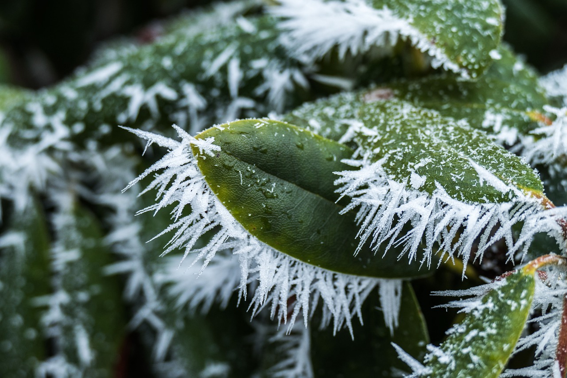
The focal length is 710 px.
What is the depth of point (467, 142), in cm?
14.7
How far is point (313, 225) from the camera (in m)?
0.144
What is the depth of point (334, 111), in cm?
17.3
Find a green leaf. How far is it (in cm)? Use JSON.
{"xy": [289, 194], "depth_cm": 14.3}
